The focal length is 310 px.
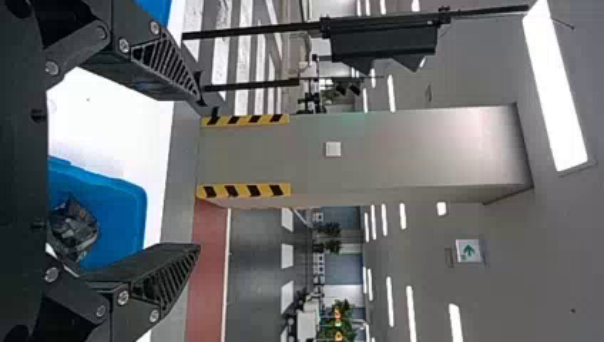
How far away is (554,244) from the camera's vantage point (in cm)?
216.8

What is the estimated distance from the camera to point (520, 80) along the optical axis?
2491 mm

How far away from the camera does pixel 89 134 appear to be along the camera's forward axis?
0.49m

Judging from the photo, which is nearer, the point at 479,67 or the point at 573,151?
the point at 573,151

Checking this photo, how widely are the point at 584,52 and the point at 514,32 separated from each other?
798 mm

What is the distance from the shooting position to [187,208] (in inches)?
97.16

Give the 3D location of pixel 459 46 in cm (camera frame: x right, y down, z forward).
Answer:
(179.6, -145.3, 361.7)

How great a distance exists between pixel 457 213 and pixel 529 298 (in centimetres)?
139.0

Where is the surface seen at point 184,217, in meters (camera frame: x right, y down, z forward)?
(-0.955, 0.373, 2.409)

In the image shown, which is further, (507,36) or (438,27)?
(507,36)

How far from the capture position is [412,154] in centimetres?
251.6

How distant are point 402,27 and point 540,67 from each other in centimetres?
106.7

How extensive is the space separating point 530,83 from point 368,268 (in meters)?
7.50

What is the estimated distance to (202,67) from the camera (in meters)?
2.88

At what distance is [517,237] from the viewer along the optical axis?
258.9 cm

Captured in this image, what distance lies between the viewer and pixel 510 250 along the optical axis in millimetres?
2689

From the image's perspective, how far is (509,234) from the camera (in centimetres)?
271.2

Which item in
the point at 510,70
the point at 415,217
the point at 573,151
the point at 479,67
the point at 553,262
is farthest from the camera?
the point at 415,217

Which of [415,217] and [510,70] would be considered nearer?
[510,70]

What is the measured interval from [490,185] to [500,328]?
1.49 meters

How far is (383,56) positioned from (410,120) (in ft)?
2.28

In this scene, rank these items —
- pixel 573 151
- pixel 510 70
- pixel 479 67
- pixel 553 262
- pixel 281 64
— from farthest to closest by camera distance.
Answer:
pixel 281 64, pixel 479 67, pixel 510 70, pixel 553 262, pixel 573 151

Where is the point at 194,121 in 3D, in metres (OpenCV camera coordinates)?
(-0.962, -0.409, 2.643)
